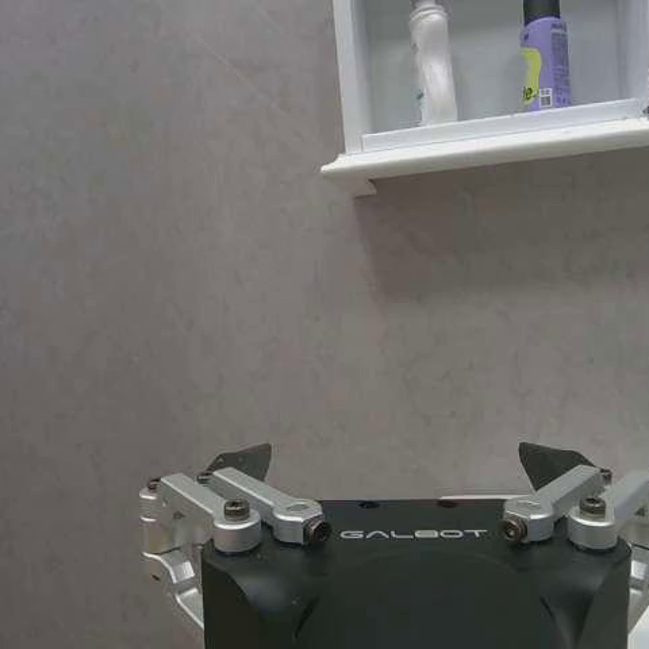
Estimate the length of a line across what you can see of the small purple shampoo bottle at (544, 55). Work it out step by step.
Physical size ≈ 4.3 cm
Edge pixels: (524, 56), (569, 54)
Size in pixels = √((569 − 524)² + (56 − 54)²) = 45 px
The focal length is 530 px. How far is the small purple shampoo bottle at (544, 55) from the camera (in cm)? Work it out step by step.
Distance from the camera = focal length × physical size / size in pixels = 530 × 4.3 / 45 = 50.6 cm
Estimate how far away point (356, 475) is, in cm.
66.2
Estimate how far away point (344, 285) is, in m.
0.640
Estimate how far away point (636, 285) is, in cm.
57.7
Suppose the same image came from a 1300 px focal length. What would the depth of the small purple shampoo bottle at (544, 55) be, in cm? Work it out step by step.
Distance from the camera = focal length × physical size / size in pixels = 1300 × 4.3 / 45 = 124.2 cm
